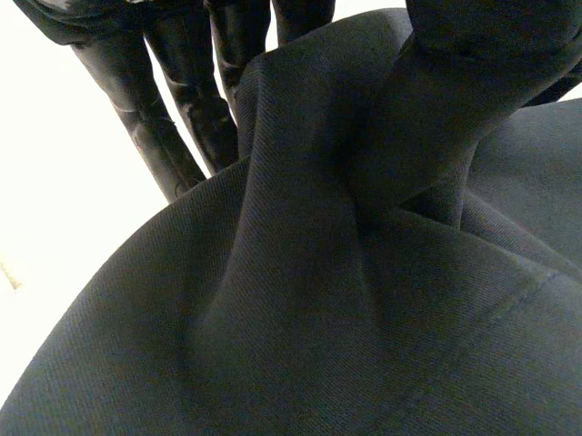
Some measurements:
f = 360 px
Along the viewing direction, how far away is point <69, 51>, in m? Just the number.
0.602
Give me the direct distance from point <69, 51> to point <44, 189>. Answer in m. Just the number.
0.249
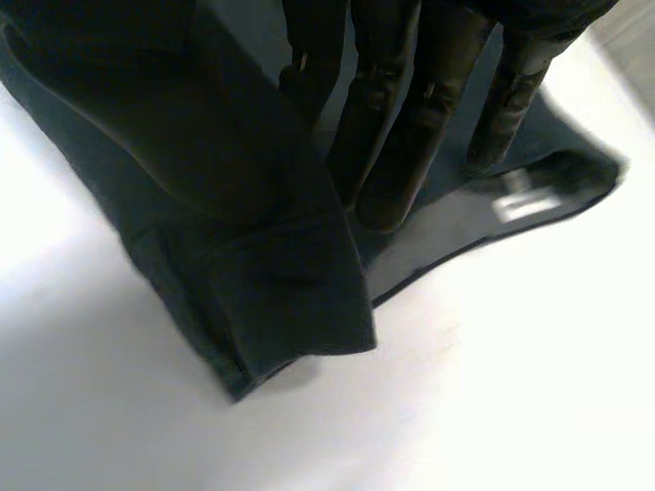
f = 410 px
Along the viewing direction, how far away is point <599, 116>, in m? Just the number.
0.480
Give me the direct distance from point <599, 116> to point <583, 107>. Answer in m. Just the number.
0.029
